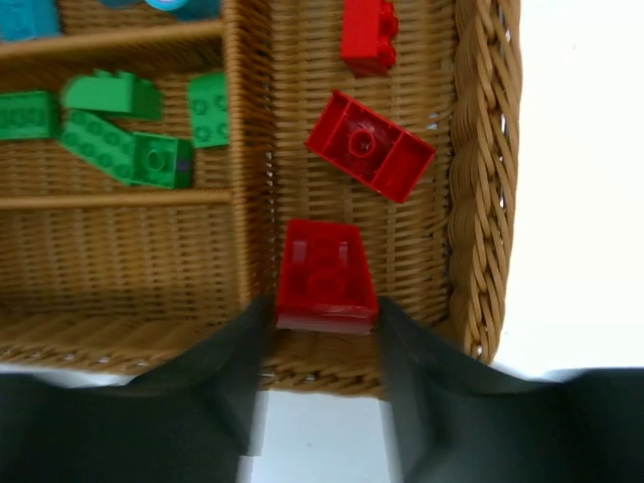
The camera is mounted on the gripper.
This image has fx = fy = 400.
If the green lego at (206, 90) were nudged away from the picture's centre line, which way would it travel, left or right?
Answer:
left
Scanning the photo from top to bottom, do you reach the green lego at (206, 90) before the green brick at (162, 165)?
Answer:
yes
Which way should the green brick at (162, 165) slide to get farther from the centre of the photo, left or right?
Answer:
left
